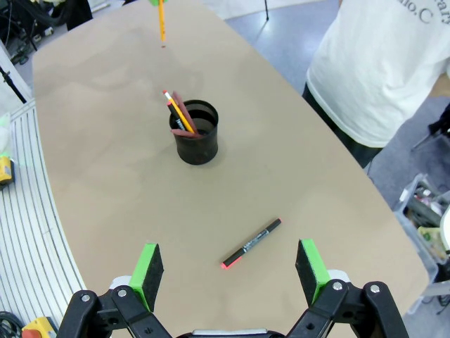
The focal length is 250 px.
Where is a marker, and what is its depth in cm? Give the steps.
Location: (236, 256)
Edge pixels: (222, 268), (280, 220)
Size in pixels = √((280 − 222)² + (268 − 220)²) = 75 px
Physical size ≈ 13.3 cm
Distance = focal length × physical size ÷ size in pixels = 250 × 13.3 ÷ 75 = 44.3 cm
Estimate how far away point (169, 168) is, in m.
0.488
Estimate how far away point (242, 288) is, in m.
0.407
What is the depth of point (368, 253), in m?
0.431
